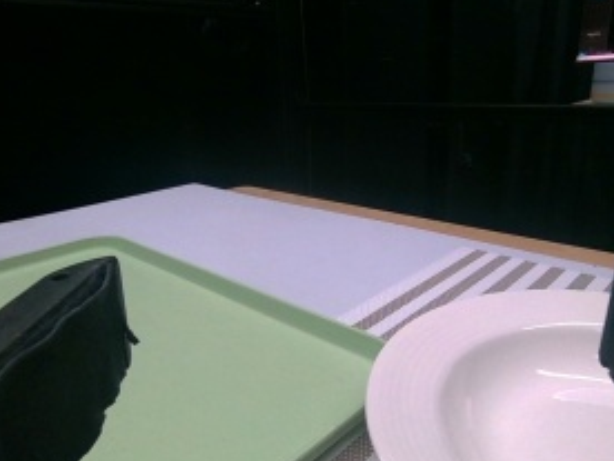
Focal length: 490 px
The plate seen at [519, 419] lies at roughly 8.5 inches from the camera.
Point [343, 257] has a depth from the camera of 17.6 inches.
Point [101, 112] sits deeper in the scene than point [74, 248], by 17.9 inches.
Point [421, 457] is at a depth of 6.4 inches.
